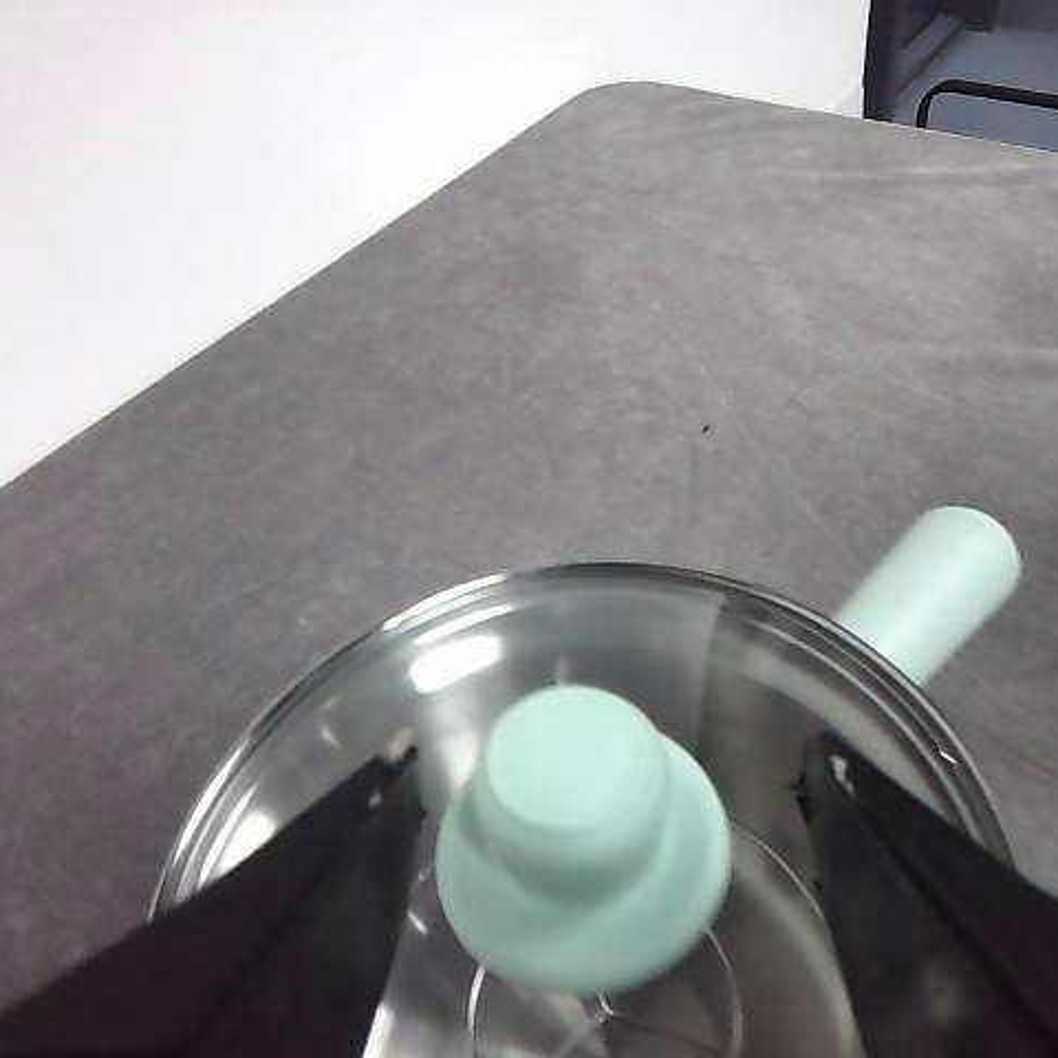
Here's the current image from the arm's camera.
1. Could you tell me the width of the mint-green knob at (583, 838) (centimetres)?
About 4.5 cm
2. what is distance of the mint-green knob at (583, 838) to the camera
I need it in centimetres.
About 14.9 cm
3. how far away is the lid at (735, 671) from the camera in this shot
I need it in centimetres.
About 23.5 cm
